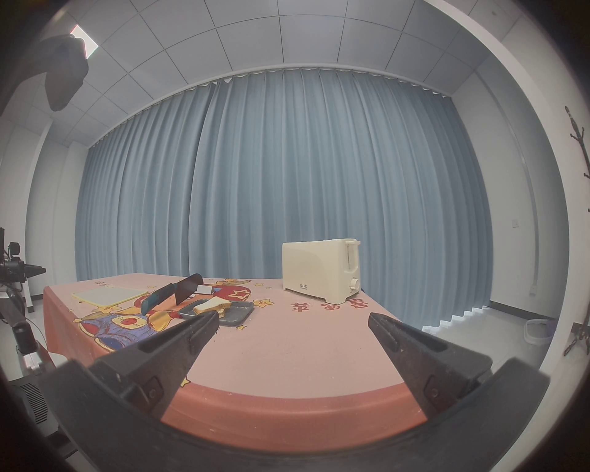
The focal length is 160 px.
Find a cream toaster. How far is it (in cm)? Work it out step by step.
Position in the image: (322, 269)
Endpoints: (321, 240), (321, 298)
Size in pixels = 298 − 240 = 58 px
Physical size ≈ 14.9 cm
Distance from the camera = focal length × physical size ÷ size in pixels = 160 × 14.9 ÷ 58 = 41.1 cm
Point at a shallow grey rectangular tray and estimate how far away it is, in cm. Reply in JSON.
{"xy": [236, 310], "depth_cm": 34.3}
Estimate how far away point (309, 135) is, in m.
1.218
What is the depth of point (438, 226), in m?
1.129
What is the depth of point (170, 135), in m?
1.282
